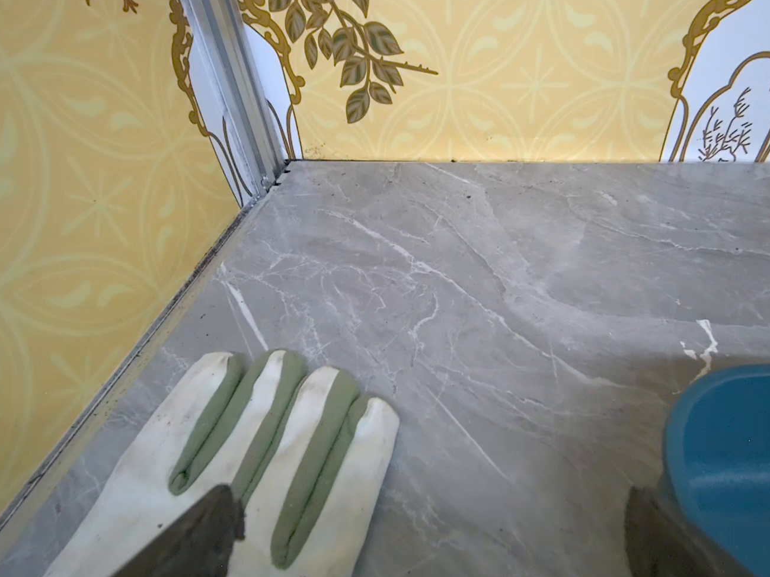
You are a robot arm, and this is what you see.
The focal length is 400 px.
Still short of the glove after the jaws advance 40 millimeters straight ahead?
yes
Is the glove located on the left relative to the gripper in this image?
yes
